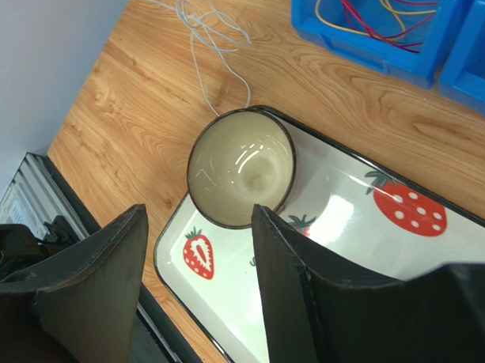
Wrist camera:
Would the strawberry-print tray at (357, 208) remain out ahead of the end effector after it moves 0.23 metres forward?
No.
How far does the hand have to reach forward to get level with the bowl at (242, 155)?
19.3 centimetres.
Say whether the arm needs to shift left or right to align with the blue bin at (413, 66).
Right.
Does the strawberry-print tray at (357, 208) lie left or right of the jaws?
Right.
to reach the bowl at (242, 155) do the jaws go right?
Yes.
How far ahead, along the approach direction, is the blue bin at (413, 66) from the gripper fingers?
17.6 centimetres.
